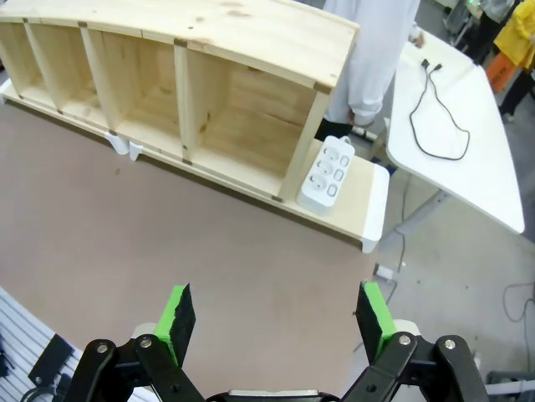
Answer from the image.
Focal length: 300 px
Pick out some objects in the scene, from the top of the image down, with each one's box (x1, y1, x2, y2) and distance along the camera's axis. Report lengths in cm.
1. wooden shelf: [86, 30, 182, 158], 55.3 cm
2. white table: [381, 34, 525, 244], 83.5 cm
3. wooden shelf: [188, 52, 315, 196], 63.1 cm
4. wooden shelf: [63, 80, 108, 129], 59.0 cm
5. white power strip: [297, 136, 354, 215], 56.5 cm
6. wooden shelf: [285, 140, 390, 237], 59.1 cm

